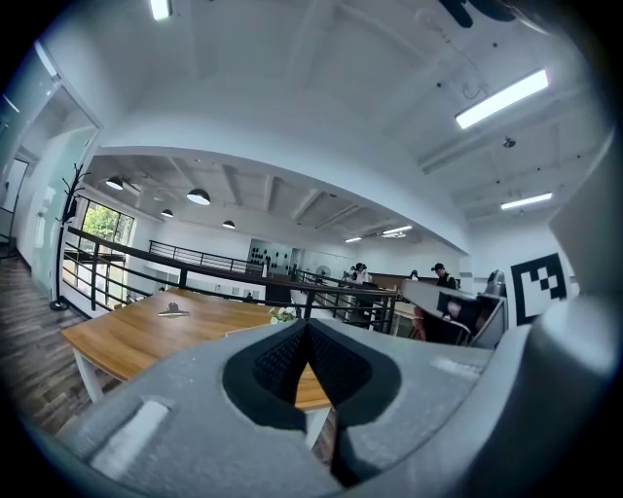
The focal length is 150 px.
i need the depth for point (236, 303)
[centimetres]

Approximately 116.4 centimetres.

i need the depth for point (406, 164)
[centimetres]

Approximately 240.2 centimetres.

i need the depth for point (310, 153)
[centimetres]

Approximately 171.4 centimetres.

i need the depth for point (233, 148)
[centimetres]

Approximately 140.4 centimetres.

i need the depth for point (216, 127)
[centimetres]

Approximately 135.0 centimetres.

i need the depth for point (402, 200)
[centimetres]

Approximately 219.3 centimetres.

